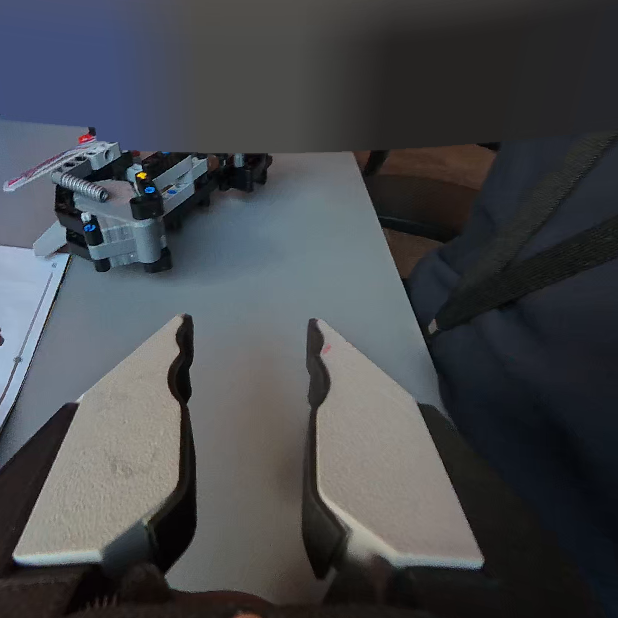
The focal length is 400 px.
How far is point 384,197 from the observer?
1.495 ft

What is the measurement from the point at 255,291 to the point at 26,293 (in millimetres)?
130

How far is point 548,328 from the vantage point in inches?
7.90

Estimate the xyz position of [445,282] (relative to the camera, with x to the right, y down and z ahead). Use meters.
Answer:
(0.084, -0.015, 0.280)

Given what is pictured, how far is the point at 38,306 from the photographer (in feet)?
0.65

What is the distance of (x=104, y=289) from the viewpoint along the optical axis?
219 mm

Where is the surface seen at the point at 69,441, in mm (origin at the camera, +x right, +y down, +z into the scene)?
(-49, 27, 73)

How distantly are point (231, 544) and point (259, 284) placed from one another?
15.7cm

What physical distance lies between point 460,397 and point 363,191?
21.8cm

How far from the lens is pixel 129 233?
192 millimetres

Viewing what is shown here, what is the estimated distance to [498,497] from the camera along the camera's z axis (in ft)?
0.24

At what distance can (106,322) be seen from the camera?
205 mm

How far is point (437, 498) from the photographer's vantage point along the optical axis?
7.2 centimetres

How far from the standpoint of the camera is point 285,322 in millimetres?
245

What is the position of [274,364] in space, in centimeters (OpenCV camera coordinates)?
(-2.1, 3.1, 22.1)
